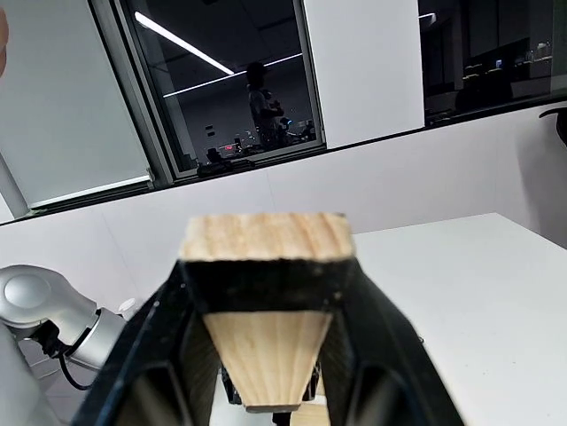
1. Check which of the surface at (x=490, y=264) and the surface at (x=493, y=397) is farther from the camera.
A) the surface at (x=493, y=397)
B) the surface at (x=490, y=264)
B
2. Tell me how far into the scene the surface at (x=418, y=56) sits, measured from the camera.
A) 564 mm
B) 1207 mm
B
3. Please report the distance between the lens and the surface at (x=56, y=328).
A) 339 mm
B) 704 mm
C) 163 mm
D) 1461 mm
A
4. I'd like the distance from the camera to the surface at (x=328, y=311).
A) 67 mm
B) 180 mm
C) 110 mm
A
5. From the camera, how far is the surface at (x=486, y=317)?
A) 127 mm
B) 468 mm
C) 244 mm
D) 66 mm
B
